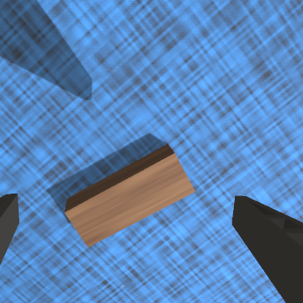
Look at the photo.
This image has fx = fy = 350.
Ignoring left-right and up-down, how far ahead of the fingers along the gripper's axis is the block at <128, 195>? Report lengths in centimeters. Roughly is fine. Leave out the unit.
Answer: 8
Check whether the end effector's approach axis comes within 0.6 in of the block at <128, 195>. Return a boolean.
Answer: False
